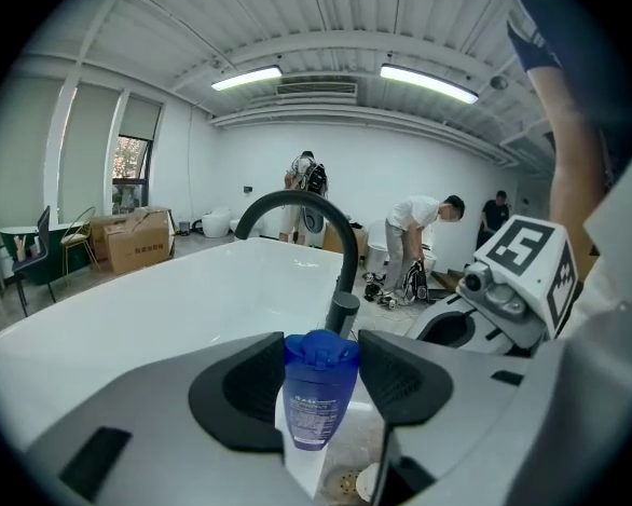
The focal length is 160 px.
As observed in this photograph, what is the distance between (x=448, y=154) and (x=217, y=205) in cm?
486.1

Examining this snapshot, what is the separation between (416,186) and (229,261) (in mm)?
3067

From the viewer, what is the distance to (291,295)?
1052 mm

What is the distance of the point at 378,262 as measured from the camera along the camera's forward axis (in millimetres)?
2366

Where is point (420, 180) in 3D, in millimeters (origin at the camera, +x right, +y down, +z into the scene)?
(1839, -1302, 2458)

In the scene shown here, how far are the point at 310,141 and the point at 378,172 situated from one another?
135.8cm

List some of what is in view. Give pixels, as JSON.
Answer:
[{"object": "bottle", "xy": [319, 400]}, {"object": "cardboard box", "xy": [138, 240]}]

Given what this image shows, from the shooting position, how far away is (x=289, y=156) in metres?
2.828

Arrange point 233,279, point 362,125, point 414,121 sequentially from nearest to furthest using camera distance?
point 233,279
point 414,121
point 362,125

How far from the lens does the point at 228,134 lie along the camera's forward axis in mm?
2958

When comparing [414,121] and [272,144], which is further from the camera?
[272,144]

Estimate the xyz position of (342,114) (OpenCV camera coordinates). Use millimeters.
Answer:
(408, -2226, 2147)

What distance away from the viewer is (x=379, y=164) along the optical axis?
8.368 feet

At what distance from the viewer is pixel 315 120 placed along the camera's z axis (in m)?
2.492

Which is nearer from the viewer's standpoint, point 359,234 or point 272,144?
point 359,234

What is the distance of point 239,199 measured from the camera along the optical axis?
3225 millimetres

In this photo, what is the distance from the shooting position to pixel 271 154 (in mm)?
2886

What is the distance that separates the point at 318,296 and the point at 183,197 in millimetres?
3420
